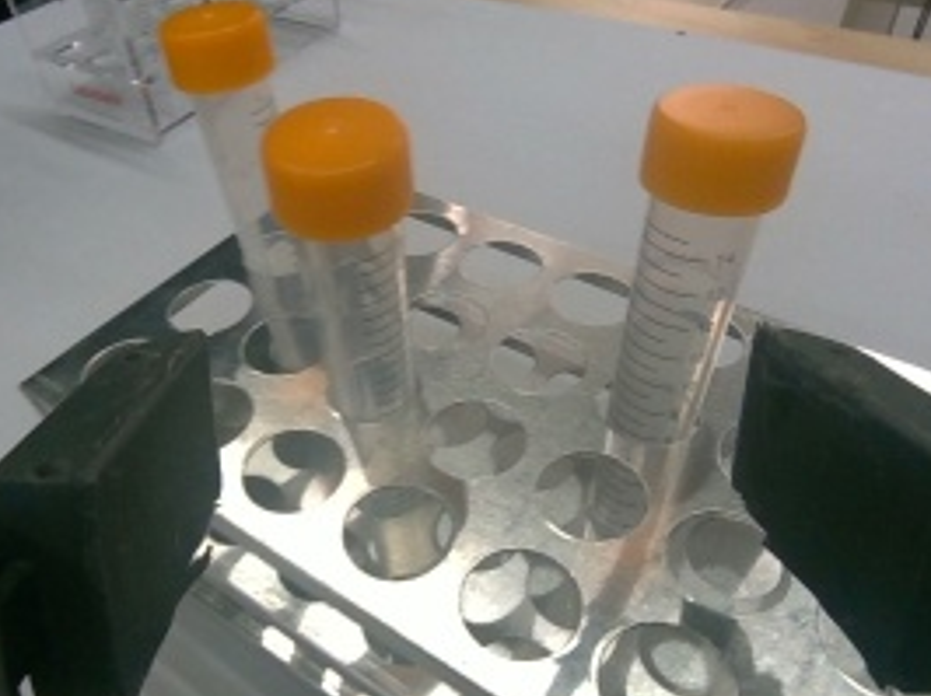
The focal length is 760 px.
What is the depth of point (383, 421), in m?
0.14
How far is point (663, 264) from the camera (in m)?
0.12
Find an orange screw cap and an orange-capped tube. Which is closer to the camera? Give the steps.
Orange screw cap: at (215, 33), depth ≈ 14.0 cm
Orange-capped tube: at (726, 134), depth ≈ 9.9 cm
Compare the depths: 9.9 < 14.0
Closer: orange-capped tube
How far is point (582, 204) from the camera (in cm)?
31.9
